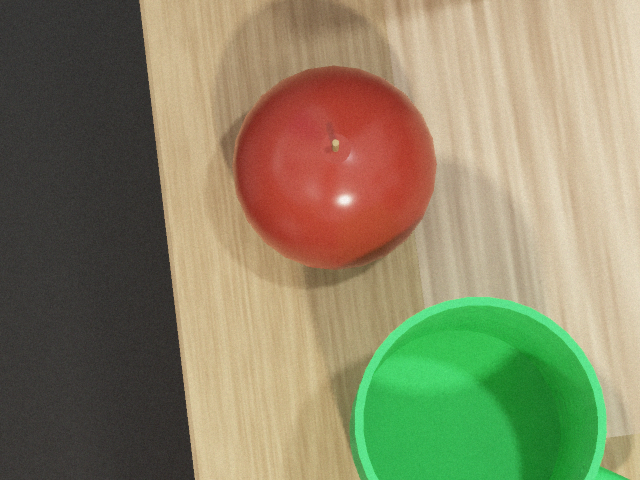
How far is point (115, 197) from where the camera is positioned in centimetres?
137.9

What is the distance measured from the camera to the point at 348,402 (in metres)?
0.676

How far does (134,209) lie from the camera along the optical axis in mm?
1378

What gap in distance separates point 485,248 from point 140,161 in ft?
2.411

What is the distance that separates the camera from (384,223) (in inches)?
24.63

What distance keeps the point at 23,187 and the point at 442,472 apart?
784 mm

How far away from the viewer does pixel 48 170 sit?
138.3 centimetres

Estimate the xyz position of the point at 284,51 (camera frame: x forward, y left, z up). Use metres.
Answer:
(0.698, 0.015, 0.079)

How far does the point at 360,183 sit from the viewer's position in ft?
2.023

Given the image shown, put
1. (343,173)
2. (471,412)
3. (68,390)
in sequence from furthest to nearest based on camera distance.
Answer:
(68,390) > (471,412) > (343,173)

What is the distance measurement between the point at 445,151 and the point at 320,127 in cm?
9.0

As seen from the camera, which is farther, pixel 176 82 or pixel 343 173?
pixel 176 82

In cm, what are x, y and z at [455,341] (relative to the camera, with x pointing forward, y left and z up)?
(67.5, -5.5, -4.1)

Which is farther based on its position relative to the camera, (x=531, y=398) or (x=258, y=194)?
(x=531, y=398)

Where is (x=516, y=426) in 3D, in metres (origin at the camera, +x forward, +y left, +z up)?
(0.670, -0.079, -0.075)

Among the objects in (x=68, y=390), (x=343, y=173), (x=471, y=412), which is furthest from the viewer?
(x=68, y=390)

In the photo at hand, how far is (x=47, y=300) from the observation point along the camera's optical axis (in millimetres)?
1366

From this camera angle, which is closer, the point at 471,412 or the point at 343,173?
the point at 343,173

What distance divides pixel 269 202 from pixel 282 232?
13 mm

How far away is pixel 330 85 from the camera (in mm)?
627

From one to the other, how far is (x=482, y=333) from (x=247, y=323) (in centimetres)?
9.6

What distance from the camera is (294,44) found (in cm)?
69.8

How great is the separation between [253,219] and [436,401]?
0.355 feet
